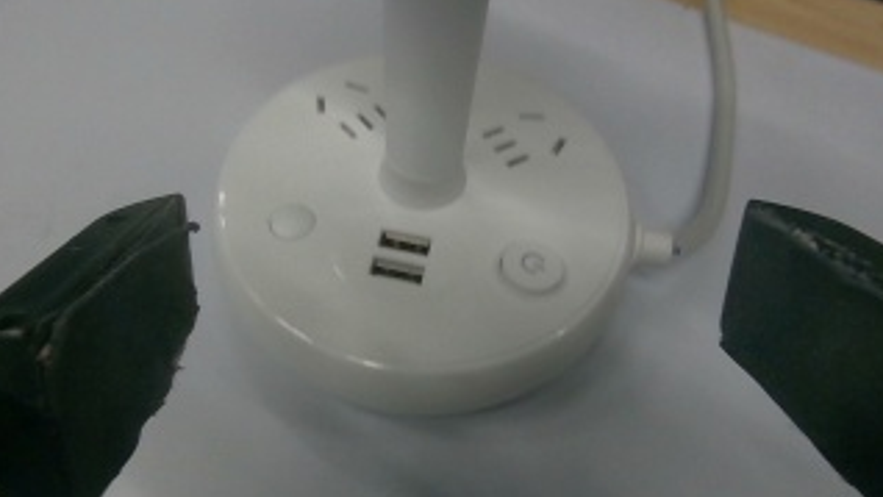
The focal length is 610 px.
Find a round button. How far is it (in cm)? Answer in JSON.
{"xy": [528, 262], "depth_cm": 15.2}
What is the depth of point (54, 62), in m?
0.24
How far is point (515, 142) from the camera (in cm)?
18.0
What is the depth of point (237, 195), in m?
0.17
